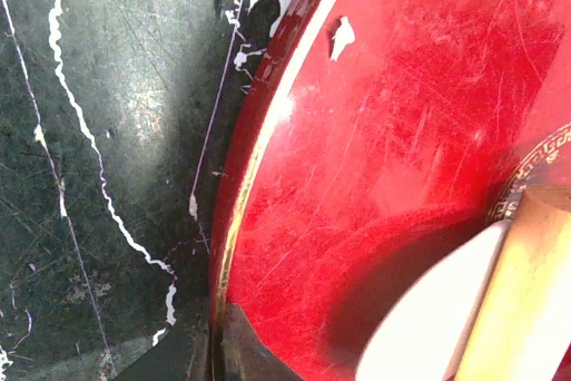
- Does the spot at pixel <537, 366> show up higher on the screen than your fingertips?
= no
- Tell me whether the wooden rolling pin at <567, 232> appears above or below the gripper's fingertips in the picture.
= above
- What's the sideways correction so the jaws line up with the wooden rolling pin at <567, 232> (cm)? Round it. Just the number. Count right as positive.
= +11
